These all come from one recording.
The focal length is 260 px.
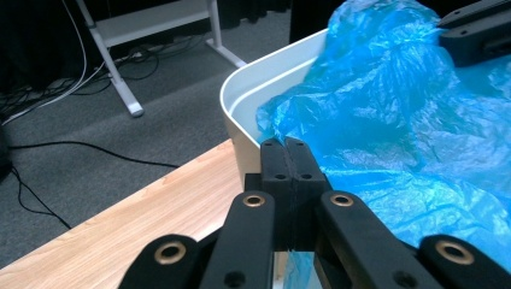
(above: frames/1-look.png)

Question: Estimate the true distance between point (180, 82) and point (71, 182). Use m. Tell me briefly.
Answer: I get 0.84 meters.

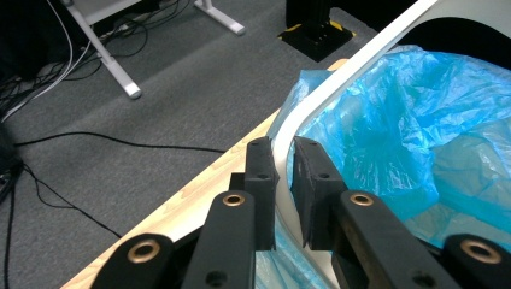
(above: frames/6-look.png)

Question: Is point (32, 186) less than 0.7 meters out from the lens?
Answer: No.

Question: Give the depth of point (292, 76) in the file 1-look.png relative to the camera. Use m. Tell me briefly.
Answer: That's 0.21 meters.

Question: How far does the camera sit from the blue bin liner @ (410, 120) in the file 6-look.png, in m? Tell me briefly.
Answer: Roughly 0.17 meters from the viewpoint.

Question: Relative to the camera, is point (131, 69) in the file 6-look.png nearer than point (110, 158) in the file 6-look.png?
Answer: No.

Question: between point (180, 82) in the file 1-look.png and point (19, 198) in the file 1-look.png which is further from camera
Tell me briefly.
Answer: Point (180, 82) in the file 1-look.png, by depth.

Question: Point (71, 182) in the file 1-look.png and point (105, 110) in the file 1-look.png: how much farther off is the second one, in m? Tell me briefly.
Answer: Point (105, 110) in the file 1-look.png is 0.32 meters farther back.

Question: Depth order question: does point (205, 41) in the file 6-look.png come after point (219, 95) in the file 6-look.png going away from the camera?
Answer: Yes.

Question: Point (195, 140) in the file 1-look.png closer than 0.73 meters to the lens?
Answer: No.

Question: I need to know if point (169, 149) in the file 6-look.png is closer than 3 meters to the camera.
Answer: Yes.

